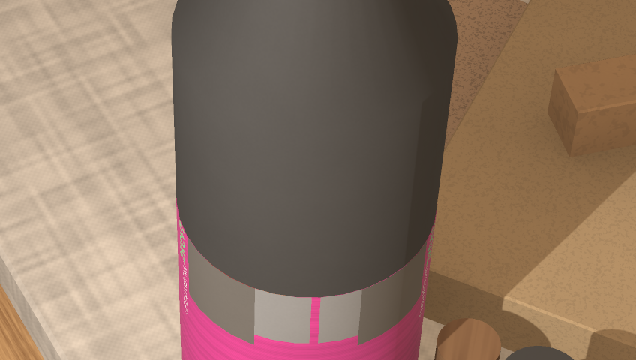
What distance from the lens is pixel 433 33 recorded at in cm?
56.5

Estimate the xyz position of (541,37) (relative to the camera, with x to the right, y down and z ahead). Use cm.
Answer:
(9.5, -6.1, 80.9)

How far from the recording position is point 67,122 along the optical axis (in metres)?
0.870

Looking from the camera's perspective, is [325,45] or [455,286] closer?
[325,45]

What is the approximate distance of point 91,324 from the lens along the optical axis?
0.794m

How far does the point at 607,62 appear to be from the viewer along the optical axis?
76.1 centimetres

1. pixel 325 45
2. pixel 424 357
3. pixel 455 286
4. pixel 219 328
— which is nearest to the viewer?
pixel 325 45

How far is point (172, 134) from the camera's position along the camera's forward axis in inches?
34.13

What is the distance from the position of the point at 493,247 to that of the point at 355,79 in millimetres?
198

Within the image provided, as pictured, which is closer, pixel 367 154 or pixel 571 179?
pixel 367 154

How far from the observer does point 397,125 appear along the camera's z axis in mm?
561

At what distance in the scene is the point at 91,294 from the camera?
2.638 ft

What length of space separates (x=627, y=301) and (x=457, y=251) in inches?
2.64

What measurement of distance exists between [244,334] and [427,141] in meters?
0.100

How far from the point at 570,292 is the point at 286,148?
19.7cm

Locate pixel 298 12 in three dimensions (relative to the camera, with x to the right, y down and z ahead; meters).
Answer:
(-0.006, -0.048, 0.540)

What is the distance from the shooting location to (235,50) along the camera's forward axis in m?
0.552

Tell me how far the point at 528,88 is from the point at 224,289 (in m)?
0.217

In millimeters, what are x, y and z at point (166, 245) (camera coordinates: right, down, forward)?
(-66, 29, 823)

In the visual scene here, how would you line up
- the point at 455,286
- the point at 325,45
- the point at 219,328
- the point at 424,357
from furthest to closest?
1. the point at 424,357
2. the point at 455,286
3. the point at 219,328
4. the point at 325,45

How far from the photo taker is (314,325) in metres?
0.622

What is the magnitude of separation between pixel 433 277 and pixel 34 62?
26.3 centimetres
